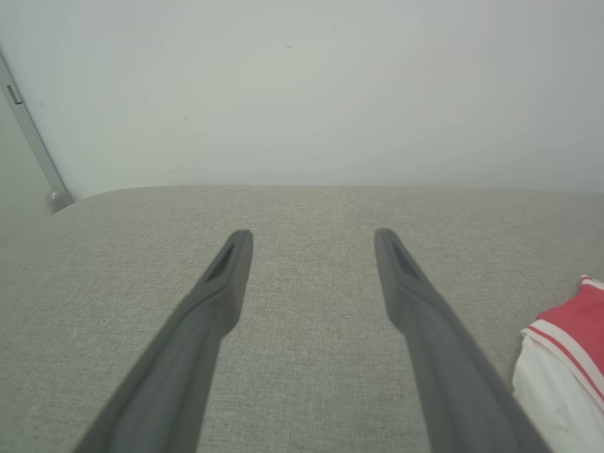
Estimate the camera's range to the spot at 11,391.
7.9 inches
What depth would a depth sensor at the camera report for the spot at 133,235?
13.4 inches
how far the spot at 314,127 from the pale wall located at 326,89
2.8 inches
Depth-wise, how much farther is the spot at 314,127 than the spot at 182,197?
6.0 inches
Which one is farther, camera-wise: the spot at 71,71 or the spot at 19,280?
The spot at 71,71
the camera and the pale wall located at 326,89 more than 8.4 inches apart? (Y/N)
Y
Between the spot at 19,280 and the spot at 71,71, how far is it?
19.1 inches
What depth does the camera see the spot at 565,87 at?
18.1 inches
